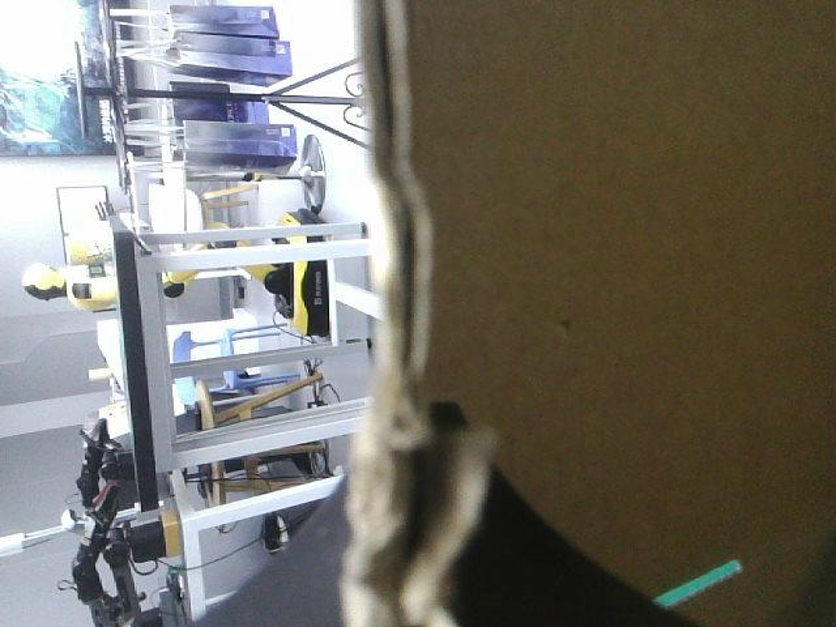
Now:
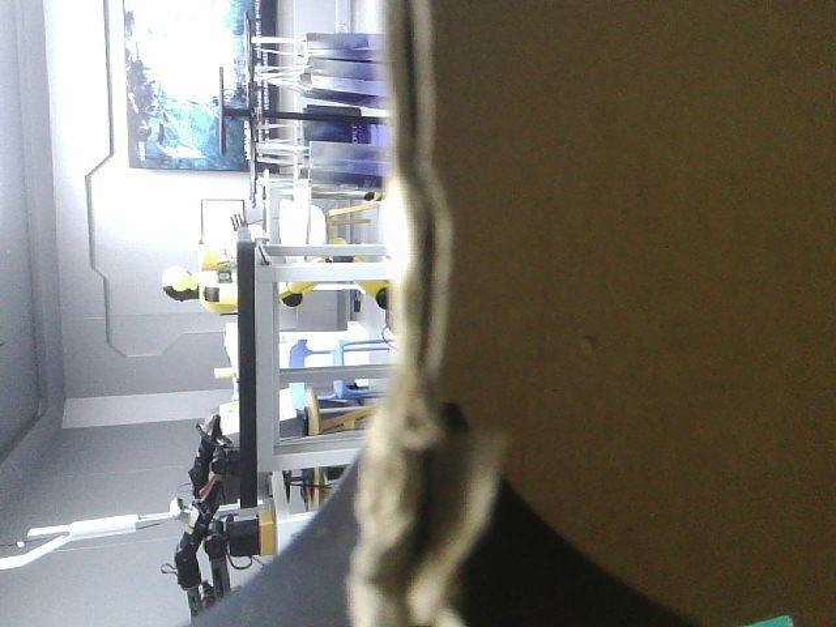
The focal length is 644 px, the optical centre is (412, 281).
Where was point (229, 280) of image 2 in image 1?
[101, 274]
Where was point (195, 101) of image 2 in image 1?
[40, 79]
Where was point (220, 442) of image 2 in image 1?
[108, 446]
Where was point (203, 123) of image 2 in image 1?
[52, 104]
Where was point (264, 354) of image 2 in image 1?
[153, 350]
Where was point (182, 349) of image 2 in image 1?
[48, 352]
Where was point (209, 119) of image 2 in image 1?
[59, 99]
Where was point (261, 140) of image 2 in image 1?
[125, 121]
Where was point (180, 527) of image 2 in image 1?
[75, 539]
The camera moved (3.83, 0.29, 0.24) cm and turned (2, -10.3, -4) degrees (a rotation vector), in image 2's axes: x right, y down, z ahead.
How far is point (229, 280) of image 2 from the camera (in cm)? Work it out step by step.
Same point in image 1: (101, 274)
Lens distortion: small
Corrected for the turn = (101, 274) rotated by (-2, 10.3, 4) degrees = (234, 280)
Shift in x = 234 - 229 = 5 px, too small to triangulate
Estimated depth ≈ 349.8 cm
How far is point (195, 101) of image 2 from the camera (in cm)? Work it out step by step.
Same point in image 1: (40, 79)
Lens distortion: small
Corrected for the turn = (40, 79) rotated by (-2, 10.3, 4) degrees = (196, 99)
Shift in y = 99 - 101 = -2 px, too small to triangulate
Estimated depth ≈ 628.7 cm
